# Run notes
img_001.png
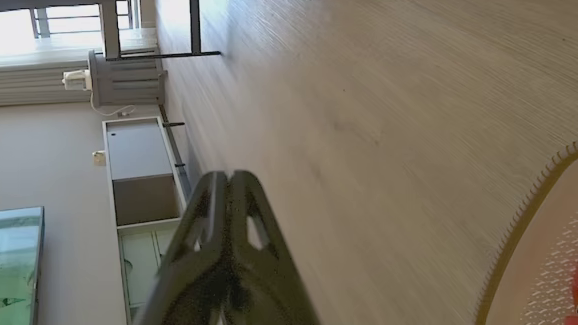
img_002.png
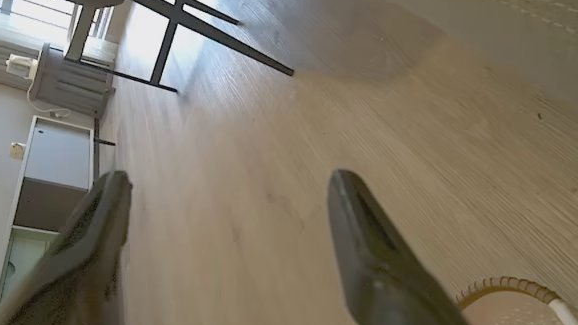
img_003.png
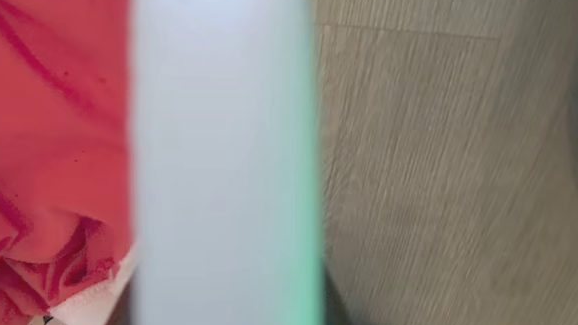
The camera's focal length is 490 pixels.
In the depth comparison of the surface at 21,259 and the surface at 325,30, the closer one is the surface at 21,259.
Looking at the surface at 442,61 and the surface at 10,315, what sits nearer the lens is the surface at 10,315.
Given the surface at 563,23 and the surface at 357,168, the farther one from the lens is the surface at 357,168.
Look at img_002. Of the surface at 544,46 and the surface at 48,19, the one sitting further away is the surface at 48,19.
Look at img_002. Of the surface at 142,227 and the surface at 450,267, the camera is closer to the surface at 450,267.
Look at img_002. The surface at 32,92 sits 326.5 cm from the camera.
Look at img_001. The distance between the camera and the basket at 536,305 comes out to 46.6 cm.
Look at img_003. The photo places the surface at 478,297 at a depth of 42.4 cm.
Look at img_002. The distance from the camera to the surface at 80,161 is 253.7 cm.
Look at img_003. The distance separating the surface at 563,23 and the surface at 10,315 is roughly 33.3 cm.
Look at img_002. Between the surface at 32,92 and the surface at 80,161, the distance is 112.6 cm.
